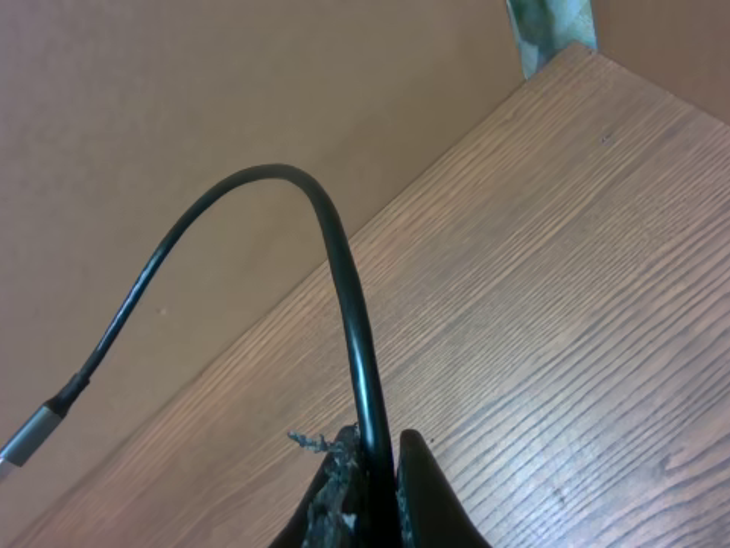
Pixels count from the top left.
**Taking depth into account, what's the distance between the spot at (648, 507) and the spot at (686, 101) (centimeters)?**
approx. 37.1 centimeters

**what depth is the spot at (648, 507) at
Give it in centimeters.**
approx. 35.9 centimeters

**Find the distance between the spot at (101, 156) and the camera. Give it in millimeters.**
approx. 397 millimeters

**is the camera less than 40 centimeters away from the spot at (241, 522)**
no

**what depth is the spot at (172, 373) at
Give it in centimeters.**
approx. 60.6 centimeters

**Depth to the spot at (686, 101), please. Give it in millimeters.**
approx. 458 millimeters

